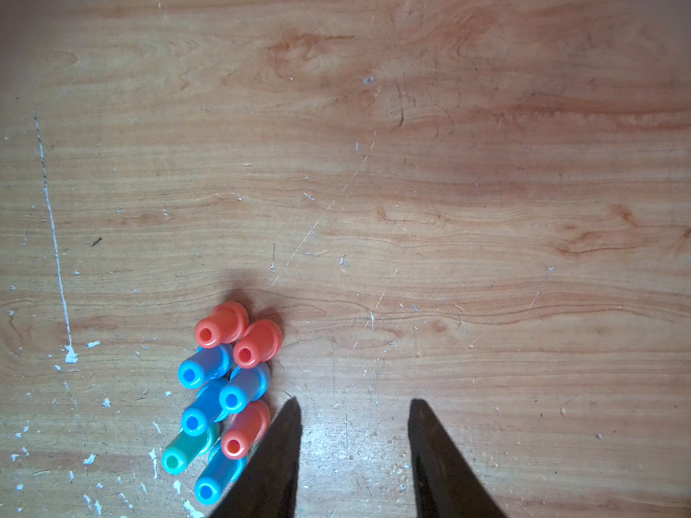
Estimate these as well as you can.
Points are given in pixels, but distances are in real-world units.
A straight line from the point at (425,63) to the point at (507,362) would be 20 cm long.
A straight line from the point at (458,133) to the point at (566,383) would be 18 cm long.
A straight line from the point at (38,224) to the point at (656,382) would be 46 cm long.
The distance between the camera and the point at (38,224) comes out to 23 cm.
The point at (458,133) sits 20 cm from the camera.
